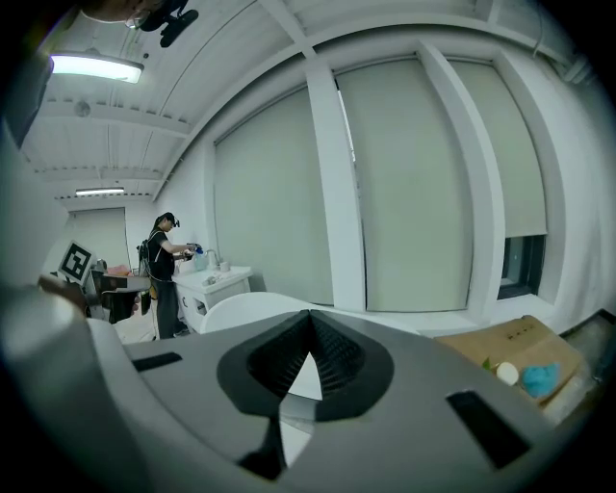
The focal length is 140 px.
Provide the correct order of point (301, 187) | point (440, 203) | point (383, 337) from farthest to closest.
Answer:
point (301, 187) → point (440, 203) → point (383, 337)

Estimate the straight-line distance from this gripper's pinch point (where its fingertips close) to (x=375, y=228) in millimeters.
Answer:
1055

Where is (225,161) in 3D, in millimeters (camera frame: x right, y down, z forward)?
(-1066, -1054, 1618)

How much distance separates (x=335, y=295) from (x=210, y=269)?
1.488 metres

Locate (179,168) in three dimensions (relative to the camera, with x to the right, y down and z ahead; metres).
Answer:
(-2.397, -1.388, 2.035)

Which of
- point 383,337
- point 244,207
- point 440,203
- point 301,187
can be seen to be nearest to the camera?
point 383,337

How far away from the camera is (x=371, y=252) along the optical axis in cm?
104.8

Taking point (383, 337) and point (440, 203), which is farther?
point (440, 203)

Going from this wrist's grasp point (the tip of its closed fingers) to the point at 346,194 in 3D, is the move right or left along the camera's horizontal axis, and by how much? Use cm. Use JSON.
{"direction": "right", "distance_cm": 26.9}

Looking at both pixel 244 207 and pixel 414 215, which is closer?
pixel 414 215

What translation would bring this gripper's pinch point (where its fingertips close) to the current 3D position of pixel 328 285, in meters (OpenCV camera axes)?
(0.197, 0.336, 1.156)

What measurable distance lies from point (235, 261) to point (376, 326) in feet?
6.252

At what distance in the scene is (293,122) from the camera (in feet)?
3.857

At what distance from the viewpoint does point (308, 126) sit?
1121 mm

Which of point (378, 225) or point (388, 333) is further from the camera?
point (378, 225)

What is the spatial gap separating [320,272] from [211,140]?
2.359 m

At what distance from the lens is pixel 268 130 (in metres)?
1.301

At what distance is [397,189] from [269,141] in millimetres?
1305

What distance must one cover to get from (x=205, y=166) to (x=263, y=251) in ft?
4.905

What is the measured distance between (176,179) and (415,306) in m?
3.950

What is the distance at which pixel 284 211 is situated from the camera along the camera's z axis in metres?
1.336

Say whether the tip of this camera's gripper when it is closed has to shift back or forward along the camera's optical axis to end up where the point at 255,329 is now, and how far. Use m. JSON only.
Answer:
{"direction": "back", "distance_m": 0.031}

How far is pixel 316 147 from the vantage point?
3.695 ft

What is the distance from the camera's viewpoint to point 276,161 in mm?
1302

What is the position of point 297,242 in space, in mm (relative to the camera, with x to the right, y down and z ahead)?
(-87, 2, 1321)

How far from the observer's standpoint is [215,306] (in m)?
0.908

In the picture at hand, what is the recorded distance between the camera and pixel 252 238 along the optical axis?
60.76 inches
